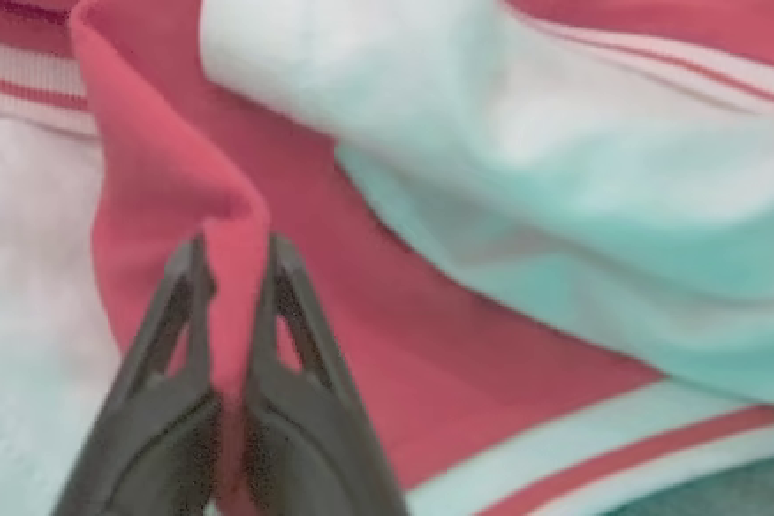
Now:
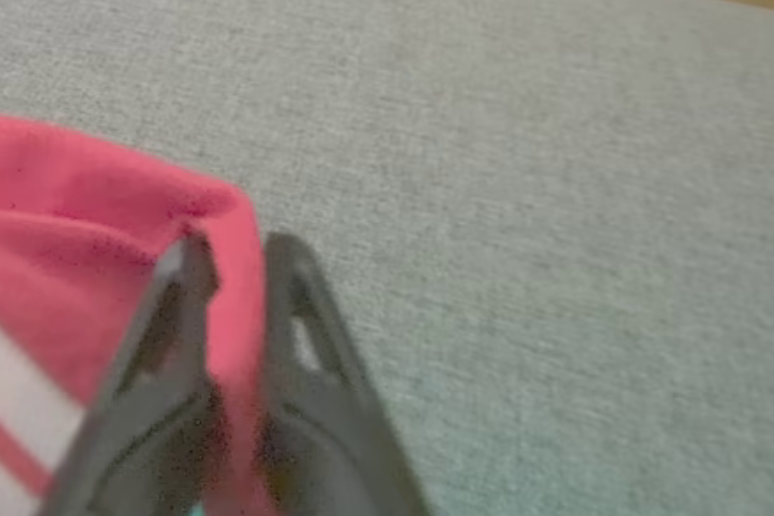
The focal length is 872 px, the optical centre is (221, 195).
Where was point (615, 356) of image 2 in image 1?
out of view
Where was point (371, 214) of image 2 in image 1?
out of view
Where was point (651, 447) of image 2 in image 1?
out of view
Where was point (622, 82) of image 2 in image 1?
out of view
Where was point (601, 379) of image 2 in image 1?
out of view
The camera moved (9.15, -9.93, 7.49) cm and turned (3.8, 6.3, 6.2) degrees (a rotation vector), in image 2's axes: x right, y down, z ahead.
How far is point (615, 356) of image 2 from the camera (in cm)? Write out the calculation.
In image 1: out of view, so can't triangulate
Estimated depth ≈ 16.1 cm
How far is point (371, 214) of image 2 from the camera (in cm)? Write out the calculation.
In image 1: out of view, so can't triangulate
Estimated depth ≈ 18.2 cm
